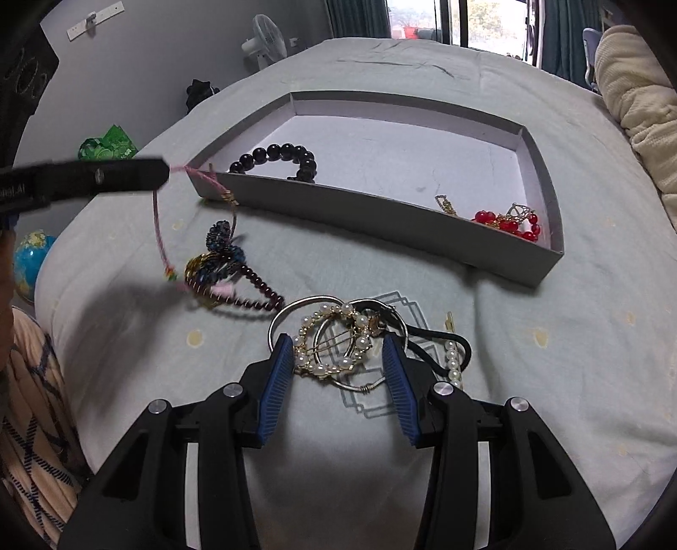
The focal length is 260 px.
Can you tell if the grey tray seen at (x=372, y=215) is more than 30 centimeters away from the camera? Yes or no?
no
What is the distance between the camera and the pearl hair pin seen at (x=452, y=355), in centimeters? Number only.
12.2
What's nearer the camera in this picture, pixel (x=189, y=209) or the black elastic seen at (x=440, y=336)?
black elastic seen at (x=440, y=336)
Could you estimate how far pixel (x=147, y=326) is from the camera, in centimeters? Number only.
14.8
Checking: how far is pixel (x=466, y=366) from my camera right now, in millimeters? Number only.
118
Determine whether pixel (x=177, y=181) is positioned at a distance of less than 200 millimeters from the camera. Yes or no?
no
